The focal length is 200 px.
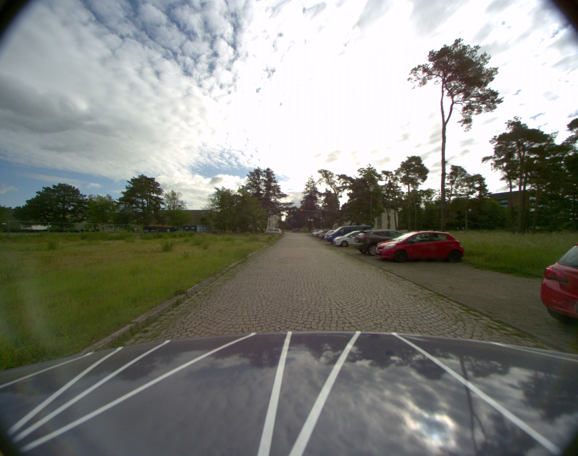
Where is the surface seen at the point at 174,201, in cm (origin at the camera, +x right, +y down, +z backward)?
(-3875, -981, -6828)

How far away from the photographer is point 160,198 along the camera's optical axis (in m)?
65.5

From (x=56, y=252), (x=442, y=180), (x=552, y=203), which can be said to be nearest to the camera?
(x=56, y=252)

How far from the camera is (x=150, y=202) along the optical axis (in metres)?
64.6

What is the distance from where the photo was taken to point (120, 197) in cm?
6405

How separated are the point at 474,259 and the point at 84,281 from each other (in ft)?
49.6

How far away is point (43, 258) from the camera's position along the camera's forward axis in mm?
10335

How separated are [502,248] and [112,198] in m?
91.3

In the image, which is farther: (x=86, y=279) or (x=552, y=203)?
(x=552, y=203)

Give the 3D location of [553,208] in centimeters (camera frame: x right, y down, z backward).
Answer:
(9120, -760, -7033)

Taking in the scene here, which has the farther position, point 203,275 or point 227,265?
point 227,265

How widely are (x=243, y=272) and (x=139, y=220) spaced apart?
70.4 metres

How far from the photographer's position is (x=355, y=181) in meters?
44.2

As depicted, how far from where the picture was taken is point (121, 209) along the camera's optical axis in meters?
63.1

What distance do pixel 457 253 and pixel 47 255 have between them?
2110 centimetres

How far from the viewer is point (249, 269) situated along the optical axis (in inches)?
337

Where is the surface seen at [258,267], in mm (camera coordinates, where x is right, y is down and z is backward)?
(-1366, 1609, -8674)

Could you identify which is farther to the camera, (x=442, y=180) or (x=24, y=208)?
(x=24, y=208)

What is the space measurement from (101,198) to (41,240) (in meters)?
66.9

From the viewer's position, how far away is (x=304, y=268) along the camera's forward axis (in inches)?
332

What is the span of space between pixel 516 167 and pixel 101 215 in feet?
343

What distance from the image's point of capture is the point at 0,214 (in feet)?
235

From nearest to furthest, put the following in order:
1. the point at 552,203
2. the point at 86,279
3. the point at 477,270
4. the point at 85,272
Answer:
the point at 86,279 < the point at 85,272 < the point at 477,270 < the point at 552,203
